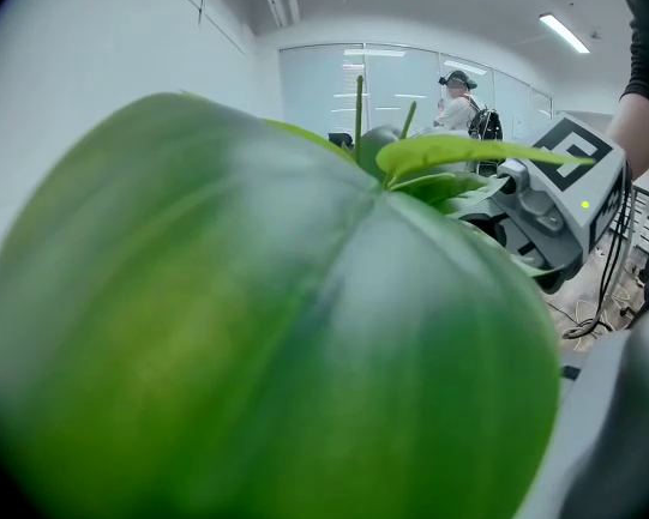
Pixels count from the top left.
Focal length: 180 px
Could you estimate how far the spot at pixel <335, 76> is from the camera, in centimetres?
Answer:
159.9 cm.
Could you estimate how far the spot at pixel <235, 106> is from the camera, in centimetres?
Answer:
116.5 cm.
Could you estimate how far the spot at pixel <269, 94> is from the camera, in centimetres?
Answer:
159.3 cm.
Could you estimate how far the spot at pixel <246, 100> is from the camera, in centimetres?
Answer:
131.9 cm.
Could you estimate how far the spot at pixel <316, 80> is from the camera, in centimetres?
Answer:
165.6 cm.
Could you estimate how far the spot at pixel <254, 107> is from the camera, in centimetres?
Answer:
151.9 cm.
